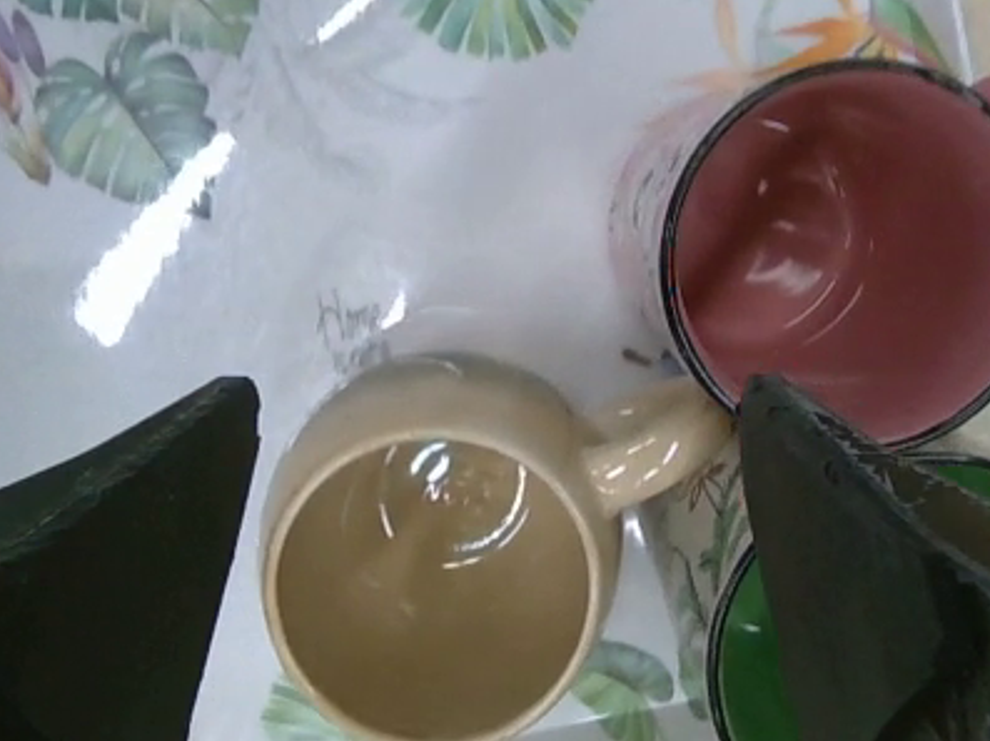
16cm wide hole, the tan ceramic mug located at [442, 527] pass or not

Yes.

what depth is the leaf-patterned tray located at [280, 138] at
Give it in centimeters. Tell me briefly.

32.0cm or so.

